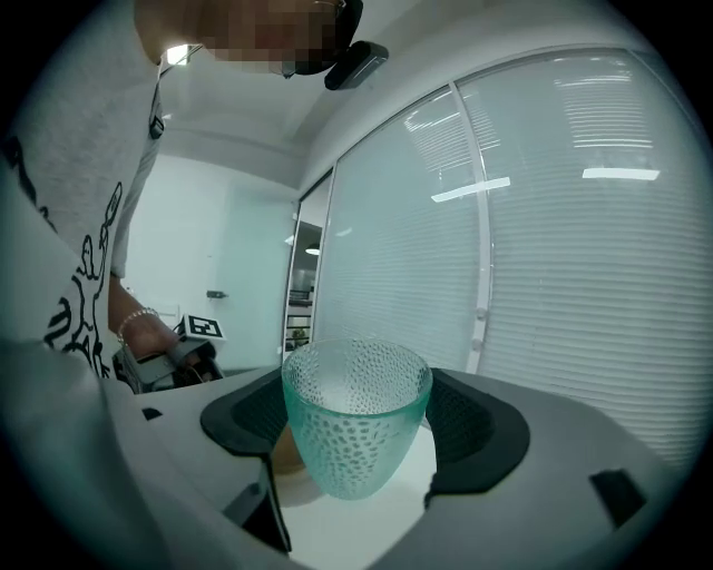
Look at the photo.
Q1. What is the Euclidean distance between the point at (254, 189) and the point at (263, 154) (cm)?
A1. 54.3 cm

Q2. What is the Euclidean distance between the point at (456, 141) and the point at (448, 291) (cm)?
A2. 64.8 cm

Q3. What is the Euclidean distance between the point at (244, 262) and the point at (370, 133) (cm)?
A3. 176.5 cm

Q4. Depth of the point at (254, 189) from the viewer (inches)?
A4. 66.3 in

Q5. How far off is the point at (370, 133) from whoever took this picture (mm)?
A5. 992 mm

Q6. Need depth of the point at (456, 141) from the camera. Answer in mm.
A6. 531 mm

